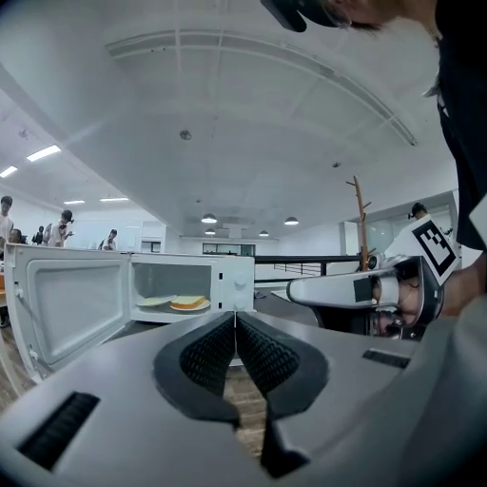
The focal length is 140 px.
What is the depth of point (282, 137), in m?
2.523
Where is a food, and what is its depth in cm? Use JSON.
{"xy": [184, 301], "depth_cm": 48.1}
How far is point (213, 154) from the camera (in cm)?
302.5
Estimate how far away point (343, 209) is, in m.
3.727
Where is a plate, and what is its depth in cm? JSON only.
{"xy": [161, 300], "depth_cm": 47.7}
